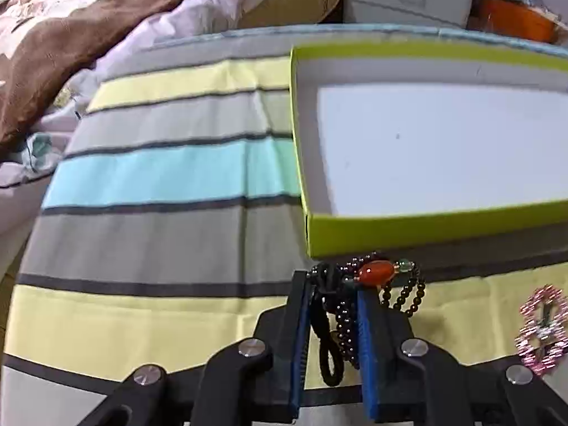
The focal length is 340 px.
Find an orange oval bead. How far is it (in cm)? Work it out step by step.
Position in the image: (375, 273)
Endpoints: (358, 273), (395, 273)
Apparent span = 395 - 358 = 37 px
True span ≈ 1.2 cm
Distance = focal length · true span / apparent span = 340 · 1.2 / 37 = 11.0 cm
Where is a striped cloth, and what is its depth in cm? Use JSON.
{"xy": [161, 263], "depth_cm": 15.9}
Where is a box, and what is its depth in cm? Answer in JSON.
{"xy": [421, 142], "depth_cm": 21.7}
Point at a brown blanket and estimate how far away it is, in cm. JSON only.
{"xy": [67, 8], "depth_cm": 57.4}
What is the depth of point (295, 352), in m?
0.07
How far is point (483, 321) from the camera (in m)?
0.15
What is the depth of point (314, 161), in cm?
20.2
